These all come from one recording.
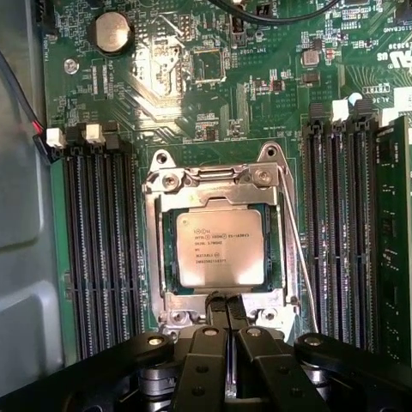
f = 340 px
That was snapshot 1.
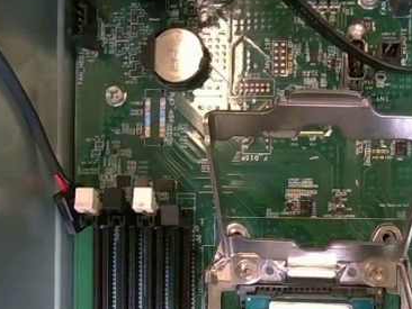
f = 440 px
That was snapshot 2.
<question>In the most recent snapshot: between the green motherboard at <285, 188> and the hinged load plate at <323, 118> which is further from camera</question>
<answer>the green motherboard</answer>
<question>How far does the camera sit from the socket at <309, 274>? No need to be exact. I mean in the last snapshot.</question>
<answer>about 16 cm</answer>
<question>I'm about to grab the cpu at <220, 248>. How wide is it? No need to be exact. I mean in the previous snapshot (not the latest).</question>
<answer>about 4 cm</answer>
